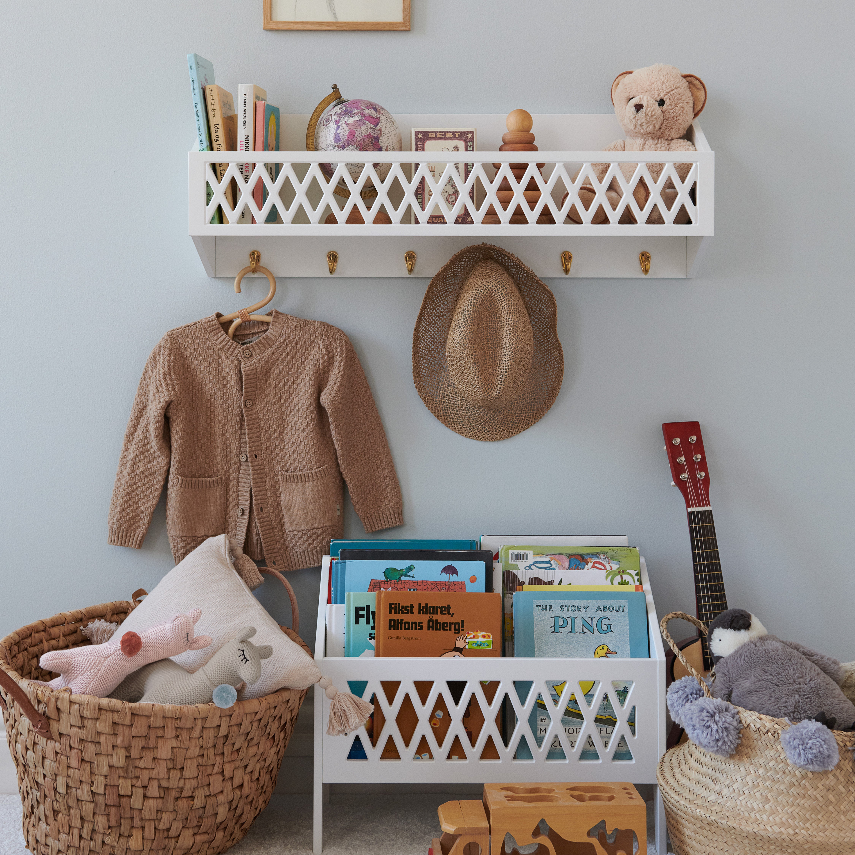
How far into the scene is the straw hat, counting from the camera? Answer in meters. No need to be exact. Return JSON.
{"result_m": 1.7}
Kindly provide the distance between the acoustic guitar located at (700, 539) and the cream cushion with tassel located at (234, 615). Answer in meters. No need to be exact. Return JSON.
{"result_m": 0.7}
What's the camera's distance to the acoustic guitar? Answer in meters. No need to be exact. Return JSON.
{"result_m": 1.7}
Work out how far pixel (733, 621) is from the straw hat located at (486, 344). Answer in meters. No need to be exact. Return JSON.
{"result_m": 0.5}
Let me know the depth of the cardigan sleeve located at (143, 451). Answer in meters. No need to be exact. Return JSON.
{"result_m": 1.7}
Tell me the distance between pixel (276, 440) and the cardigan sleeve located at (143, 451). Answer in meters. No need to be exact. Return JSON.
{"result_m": 0.2}
